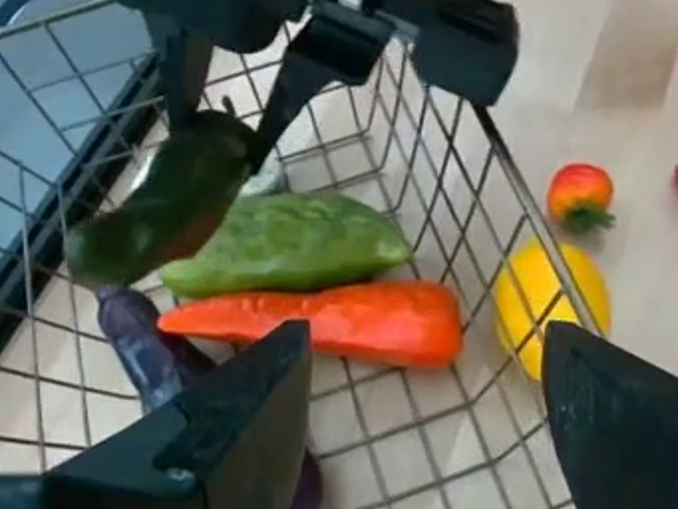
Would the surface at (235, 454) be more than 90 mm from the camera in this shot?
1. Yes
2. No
2

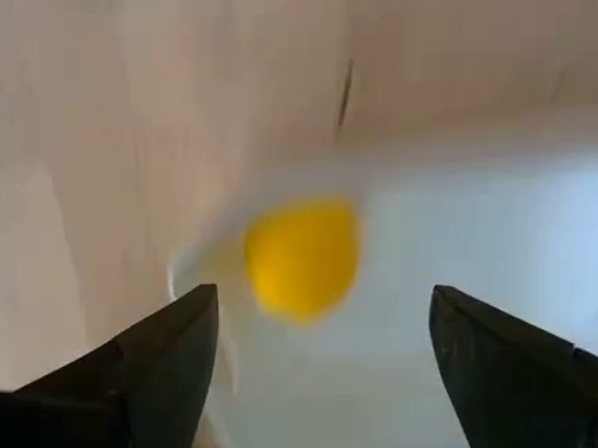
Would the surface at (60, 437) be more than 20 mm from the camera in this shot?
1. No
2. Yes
2

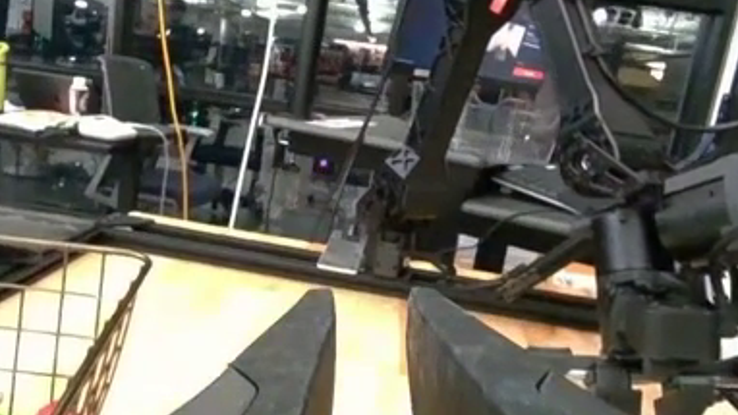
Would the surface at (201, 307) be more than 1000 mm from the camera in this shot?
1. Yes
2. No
2

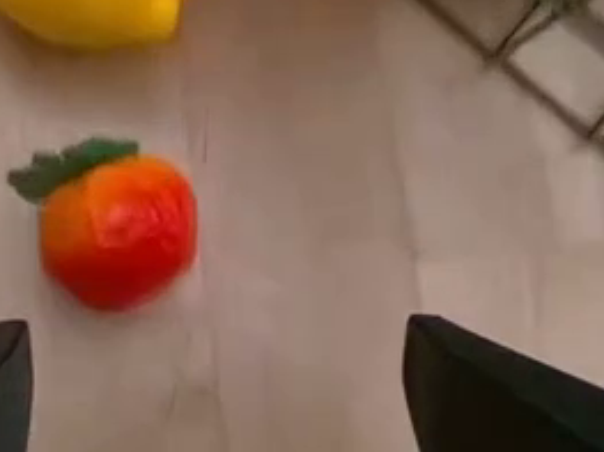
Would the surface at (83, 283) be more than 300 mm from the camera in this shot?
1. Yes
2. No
2

